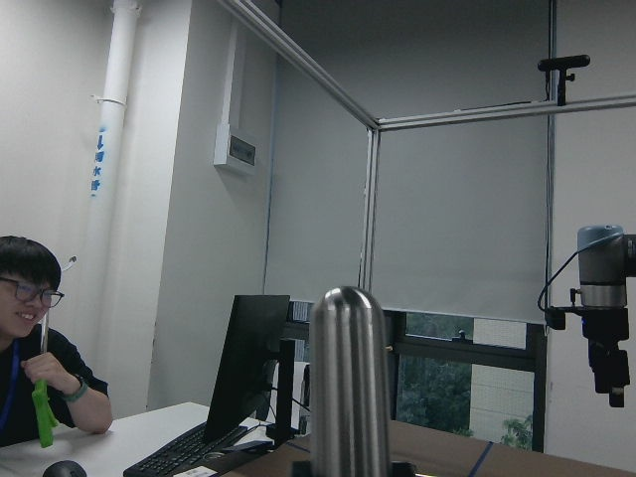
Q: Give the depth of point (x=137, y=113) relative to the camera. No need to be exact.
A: About 2.6m.
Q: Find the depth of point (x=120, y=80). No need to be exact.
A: Depth: 2.5m.
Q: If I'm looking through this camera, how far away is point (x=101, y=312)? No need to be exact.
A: Estimated at 2.5m.
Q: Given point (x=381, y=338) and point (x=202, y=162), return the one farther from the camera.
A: Point (x=202, y=162) is further.
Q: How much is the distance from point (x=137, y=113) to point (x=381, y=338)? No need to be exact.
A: They're about 2.7m apart.
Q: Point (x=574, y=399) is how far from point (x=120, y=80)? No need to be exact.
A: Around 2.8m.
